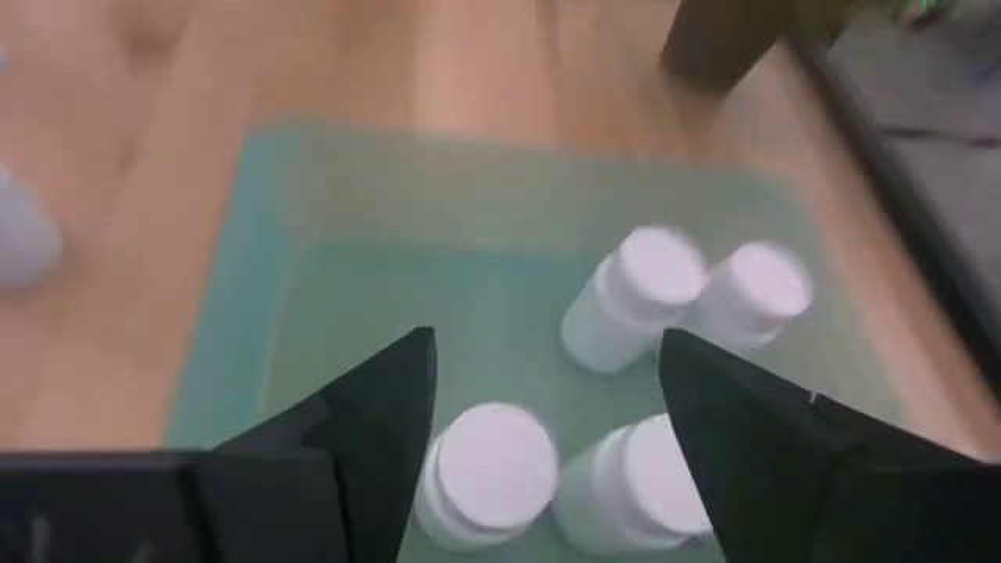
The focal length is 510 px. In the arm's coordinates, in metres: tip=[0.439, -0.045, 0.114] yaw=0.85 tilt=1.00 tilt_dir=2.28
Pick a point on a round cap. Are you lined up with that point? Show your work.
Round cap: at (498, 463)
Going straight down, the gripper lands at: (500, 444)
Error right in the image ≈ 0.000 m
Error up in the image ≈ -0.006 m
Image right, in the arm's axes = (cos(yaw), sin(yaw)) = (cos(0.85), sin(0.85)) = (0.660, 0.751)
Image up, in the arm's axes = (-sin(yaw), cos(yaw)) = (-0.751, 0.660)
Move = error right × image right + error up × image up = 0.000 × (0.660, 0.751) + (-0.006) × (-0.751, 0.660) = (0.005, -0.004) m
Target = tip + move = (0.439, -0.045) + (0.005, -0.004) = (0.444, -0.049) m
Distance to move = √(0.005² + (-0.004)²) = 0.006 m
Lined up (within 0.02 m)? 0.006 < 0.02, so yes
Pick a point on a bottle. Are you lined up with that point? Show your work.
Bottle: at (648, 280)
Going straight down, the gripper lands at: (500, 444)
Error right in the image ≈ 0.057 m
Error up in the image ≈ 0.066 m
Image right, in the arm's axes = (cos(yaw), sin(yaw)) = (cos(0.85), sin(0.85)) = (0.660, 0.751)
Image up, in the arm's axes = (-sin(yaw), cos(yaw)) = (-0.751, 0.660)
Move = error right × image right + error up × image up = 0.057 × (0.660, 0.751) + 0.066 × (-0.751, 0.660) = (-0.012, 0.086) m
Target = tip + move = (0.439, -0.045) + (-0.012, 0.086) = (0.427, 0.041) m
Distance to move = √((-0.012)² + 0.086²) = 0.087 m
Lined up (within 0.02 m)? 0.087 ≥ 0.02, so no
